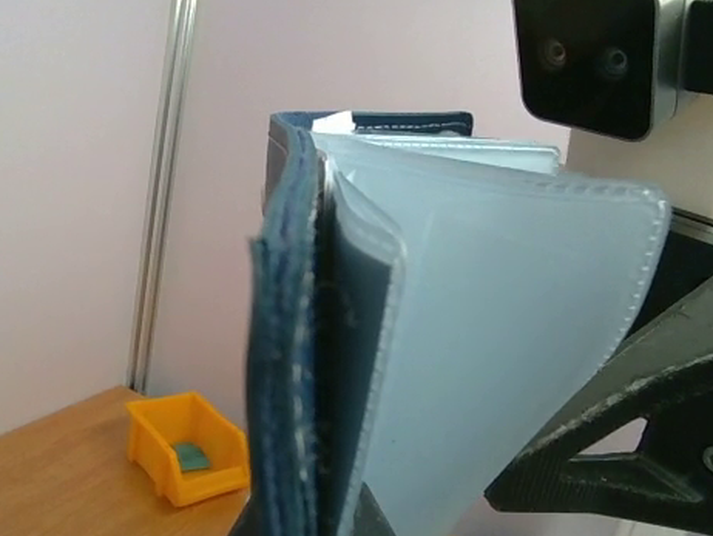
- estimated 3D distance, pixel (x=127, y=339) to pixel (x=361, y=8): 656 mm
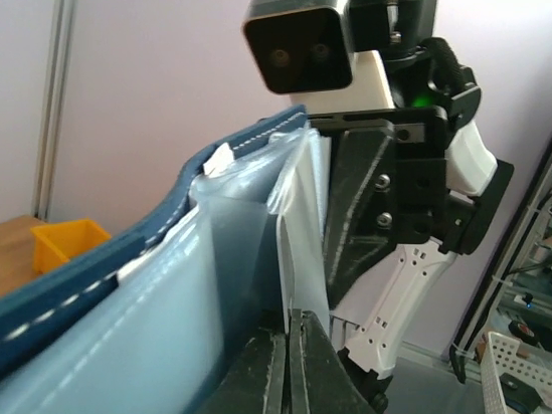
- estimated 3D distance, pixel (x=186, y=295) to pixel (x=420, y=270): 491 mm
